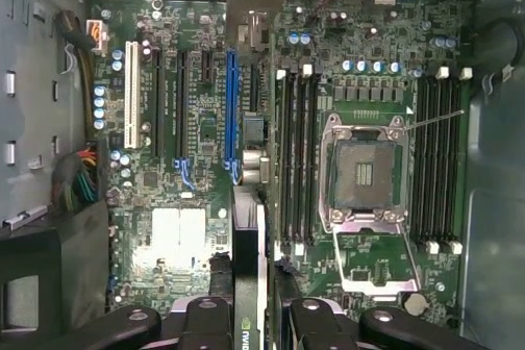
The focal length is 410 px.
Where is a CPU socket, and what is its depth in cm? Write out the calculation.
Position in the image: (364, 156)
Opposite edges: (361, 231), (364, 125)
Span in the image = √((364 − 361)² + (231 − 125)²) = 106 px
Physical span ≈ 9.0 cm
Depth = focal length × physical span ÷ span in the image = 410 × 9.0 ÷ 106 = 34.8 cm
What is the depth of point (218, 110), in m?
0.349
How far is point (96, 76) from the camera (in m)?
0.343
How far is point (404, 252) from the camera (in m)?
0.362
